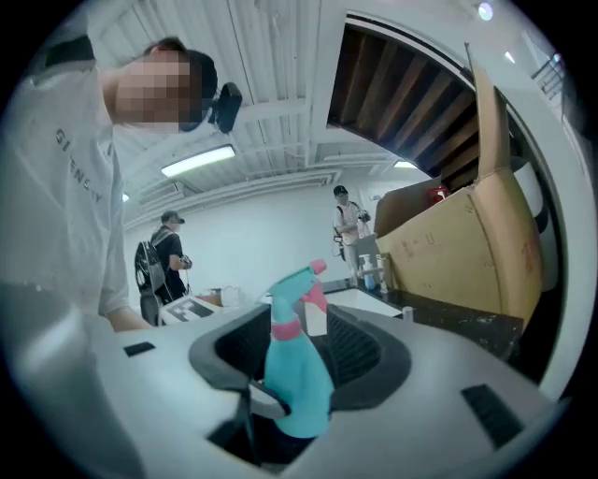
Pixel 351,135: more than 4 m from the lens or not? Answer yes or no. no
Need to know if pixel 219,247 is further from the camera than pixel 397,267. Answer yes or no. yes
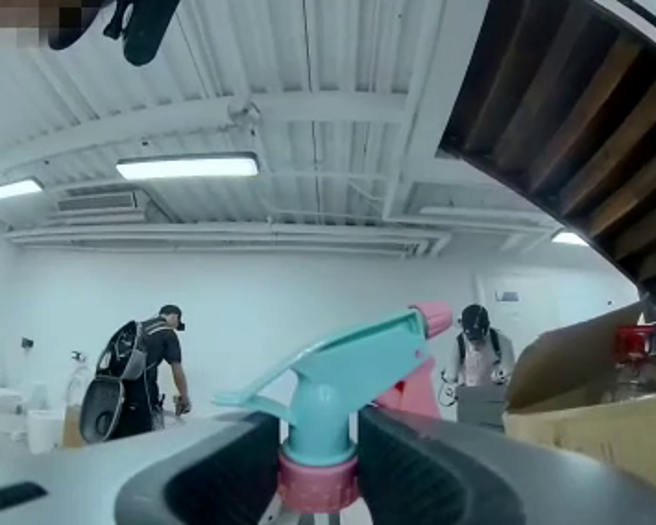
Pixel 157,250: more than 7 m from the lens or not? Answer yes or no. no
Need to know if pixel 509,252 is further from the camera than pixel 374,95. Answer yes or no. yes
